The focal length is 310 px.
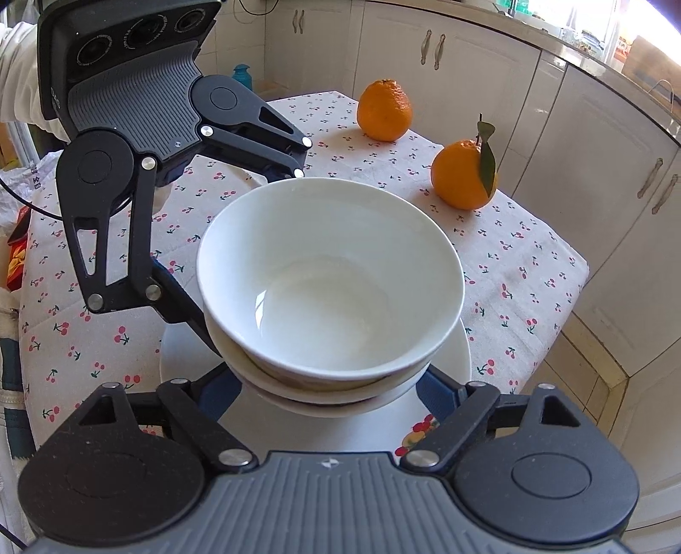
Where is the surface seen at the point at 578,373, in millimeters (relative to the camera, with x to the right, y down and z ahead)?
(860, 281, 819)

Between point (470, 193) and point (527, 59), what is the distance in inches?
29.81

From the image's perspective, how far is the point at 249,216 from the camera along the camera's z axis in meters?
0.133

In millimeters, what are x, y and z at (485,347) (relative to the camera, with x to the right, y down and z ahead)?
(129, 46, 237)

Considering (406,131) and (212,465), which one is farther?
(406,131)

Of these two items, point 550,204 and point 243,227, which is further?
point 550,204

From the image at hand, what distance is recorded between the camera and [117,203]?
0.121 m

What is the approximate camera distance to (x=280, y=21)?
1295 millimetres

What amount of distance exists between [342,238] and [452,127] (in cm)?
106.6

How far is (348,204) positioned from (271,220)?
38mm

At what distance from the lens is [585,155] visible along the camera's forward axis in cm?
61.4

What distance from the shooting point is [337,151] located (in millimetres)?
396

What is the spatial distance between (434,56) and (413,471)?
1.211 meters

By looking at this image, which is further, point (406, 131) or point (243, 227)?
point (406, 131)

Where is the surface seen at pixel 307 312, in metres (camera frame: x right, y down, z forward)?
(-0.010, 0.009, 0.140)

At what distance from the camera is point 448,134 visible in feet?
3.219

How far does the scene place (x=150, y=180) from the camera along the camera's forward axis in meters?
0.128

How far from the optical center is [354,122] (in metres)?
0.464

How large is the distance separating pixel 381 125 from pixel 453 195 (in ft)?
0.519

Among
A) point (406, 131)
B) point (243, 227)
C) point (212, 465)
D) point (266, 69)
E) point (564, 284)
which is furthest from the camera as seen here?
point (266, 69)

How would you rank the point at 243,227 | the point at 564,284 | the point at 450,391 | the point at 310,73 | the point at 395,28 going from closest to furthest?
1. the point at 450,391
2. the point at 243,227
3. the point at 564,284
4. the point at 395,28
5. the point at 310,73

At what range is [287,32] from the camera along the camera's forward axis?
4.287ft

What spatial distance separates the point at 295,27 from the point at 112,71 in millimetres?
1730
